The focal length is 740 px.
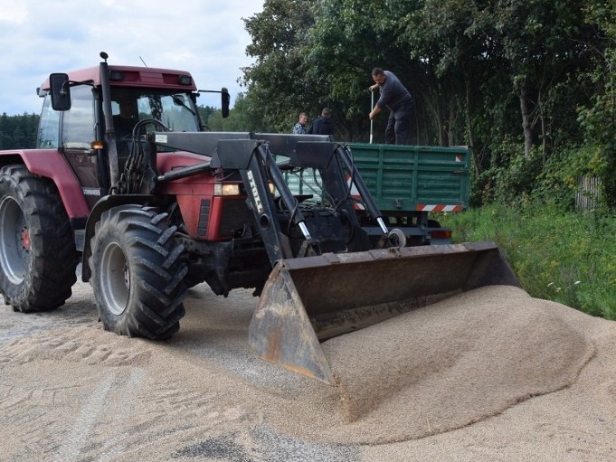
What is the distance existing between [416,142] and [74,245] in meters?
15.7

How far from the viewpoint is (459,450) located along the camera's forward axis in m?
3.92

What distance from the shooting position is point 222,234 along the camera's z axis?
6.26m

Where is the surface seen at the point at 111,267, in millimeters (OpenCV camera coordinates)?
(-1746, 322, 6662)

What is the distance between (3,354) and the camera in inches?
236

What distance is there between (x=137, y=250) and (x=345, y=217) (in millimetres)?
1761

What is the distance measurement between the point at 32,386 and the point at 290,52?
2173 centimetres

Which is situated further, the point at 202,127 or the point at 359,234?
the point at 202,127

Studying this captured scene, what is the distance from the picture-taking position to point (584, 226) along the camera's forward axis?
1120 cm

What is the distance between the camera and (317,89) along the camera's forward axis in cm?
2518

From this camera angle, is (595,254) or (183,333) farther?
(595,254)

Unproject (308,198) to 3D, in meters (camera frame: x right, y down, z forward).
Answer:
(0.00, -0.32, 7.28)

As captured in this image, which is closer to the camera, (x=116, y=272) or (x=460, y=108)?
(x=116, y=272)

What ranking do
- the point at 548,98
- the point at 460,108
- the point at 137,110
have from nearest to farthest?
the point at 137,110
the point at 548,98
the point at 460,108

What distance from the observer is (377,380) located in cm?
454

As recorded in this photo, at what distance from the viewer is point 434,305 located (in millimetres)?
5787

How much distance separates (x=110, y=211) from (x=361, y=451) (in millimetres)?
3522

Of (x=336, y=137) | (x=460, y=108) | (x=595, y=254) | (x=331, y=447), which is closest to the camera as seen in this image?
(x=331, y=447)

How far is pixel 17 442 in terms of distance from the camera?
13.7 feet

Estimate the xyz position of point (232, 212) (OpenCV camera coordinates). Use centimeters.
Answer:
(-63, -16, 627)

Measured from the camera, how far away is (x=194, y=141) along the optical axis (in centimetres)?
667

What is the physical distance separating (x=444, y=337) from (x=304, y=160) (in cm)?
217

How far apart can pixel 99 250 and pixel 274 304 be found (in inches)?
95.6
